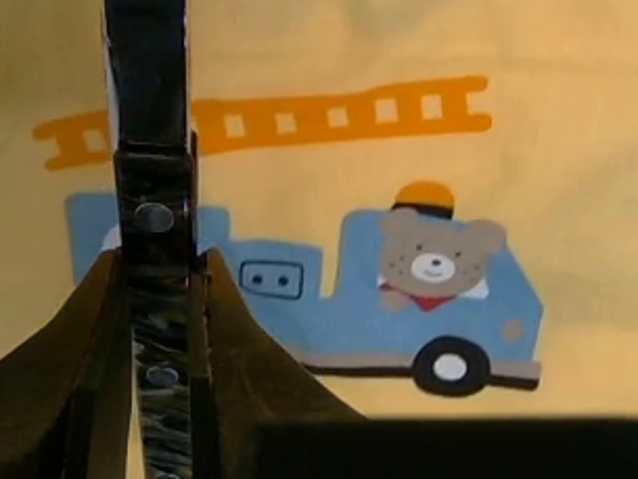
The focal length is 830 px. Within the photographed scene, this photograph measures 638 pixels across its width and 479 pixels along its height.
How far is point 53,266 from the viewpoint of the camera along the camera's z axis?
19.0 cm

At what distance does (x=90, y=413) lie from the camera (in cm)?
8.1

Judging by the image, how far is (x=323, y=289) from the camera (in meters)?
0.200

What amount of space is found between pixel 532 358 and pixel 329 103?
0.088 metres

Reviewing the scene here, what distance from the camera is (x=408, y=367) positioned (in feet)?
0.707

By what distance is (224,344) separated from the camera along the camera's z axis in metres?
0.099

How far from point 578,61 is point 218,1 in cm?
7.4

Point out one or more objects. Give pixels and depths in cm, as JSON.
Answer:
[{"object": "spoon", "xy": [143, 28], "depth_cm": 10.4}]

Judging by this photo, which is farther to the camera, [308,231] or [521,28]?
[308,231]

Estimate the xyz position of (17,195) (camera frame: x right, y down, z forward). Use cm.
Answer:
(-6.7, -1.0, 17.8)

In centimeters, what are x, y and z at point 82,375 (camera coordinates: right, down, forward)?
(-2.5, 1.5, 8.8)

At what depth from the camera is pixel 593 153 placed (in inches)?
7.35

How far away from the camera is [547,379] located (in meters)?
0.222

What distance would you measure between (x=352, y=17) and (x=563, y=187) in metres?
0.063

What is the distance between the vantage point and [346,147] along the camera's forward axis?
179 millimetres

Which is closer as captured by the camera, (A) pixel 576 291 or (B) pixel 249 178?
(B) pixel 249 178

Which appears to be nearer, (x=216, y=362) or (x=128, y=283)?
(x=216, y=362)

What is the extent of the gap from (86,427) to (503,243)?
0.446 ft
